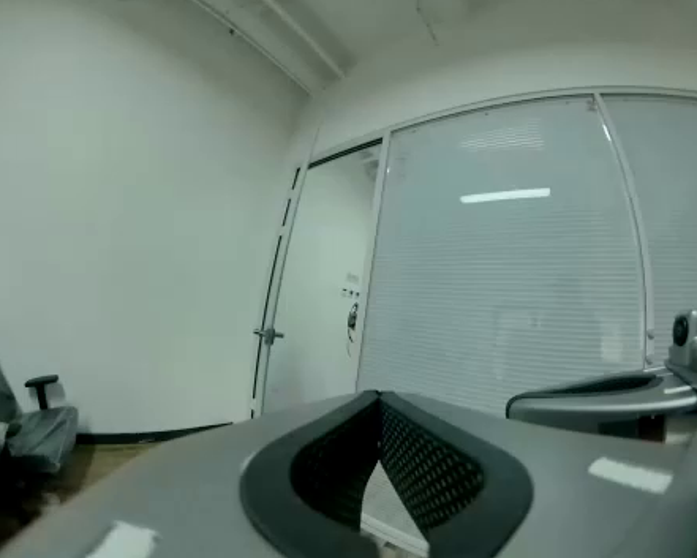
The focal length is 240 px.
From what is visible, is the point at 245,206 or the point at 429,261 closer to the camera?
the point at 429,261

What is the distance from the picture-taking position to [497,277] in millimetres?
813

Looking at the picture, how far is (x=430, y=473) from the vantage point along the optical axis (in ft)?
0.213

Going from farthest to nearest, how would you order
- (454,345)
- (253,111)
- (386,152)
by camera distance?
1. (253,111)
2. (386,152)
3. (454,345)

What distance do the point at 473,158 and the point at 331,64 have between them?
1670 millimetres

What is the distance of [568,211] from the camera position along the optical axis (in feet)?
2.232

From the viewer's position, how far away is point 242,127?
1.637 metres

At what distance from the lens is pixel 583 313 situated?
0.597 meters

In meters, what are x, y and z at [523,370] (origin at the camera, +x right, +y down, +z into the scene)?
(0.622, 0.332, 0.686)

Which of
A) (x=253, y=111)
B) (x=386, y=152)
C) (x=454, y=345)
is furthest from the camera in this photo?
(x=253, y=111)

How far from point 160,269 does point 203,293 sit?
314 millimetres

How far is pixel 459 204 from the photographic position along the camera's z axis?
96.5 centimetres

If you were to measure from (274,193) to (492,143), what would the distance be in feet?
5.358

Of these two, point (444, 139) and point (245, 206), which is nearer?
point (444, 139)

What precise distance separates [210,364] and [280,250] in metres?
0.941

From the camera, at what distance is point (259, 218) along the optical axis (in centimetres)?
182.8

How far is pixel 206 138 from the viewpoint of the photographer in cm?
143.0

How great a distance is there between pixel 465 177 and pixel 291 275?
47.08 inches

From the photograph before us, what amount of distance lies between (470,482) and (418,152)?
1.370 meters

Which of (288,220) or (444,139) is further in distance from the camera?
(288,220)

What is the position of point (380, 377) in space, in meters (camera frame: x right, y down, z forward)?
(0.138, 0.446, 1.025)

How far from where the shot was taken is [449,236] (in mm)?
965

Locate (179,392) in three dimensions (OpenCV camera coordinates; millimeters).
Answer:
(-1115, 727, 1317)
